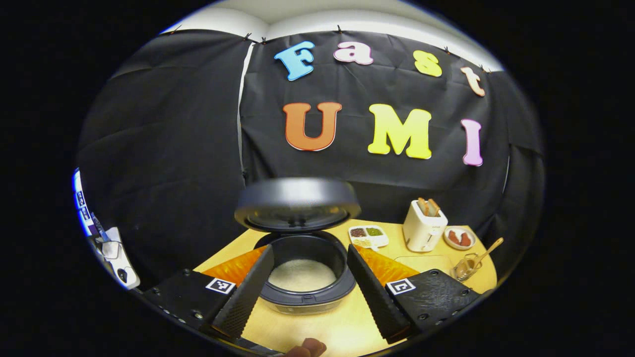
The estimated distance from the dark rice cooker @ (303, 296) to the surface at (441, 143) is 35.5 inches.
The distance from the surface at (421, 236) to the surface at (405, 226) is 6.8 inches.
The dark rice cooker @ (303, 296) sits 8.0 inches from the camera.
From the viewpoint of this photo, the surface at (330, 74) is 25.0 inches away.
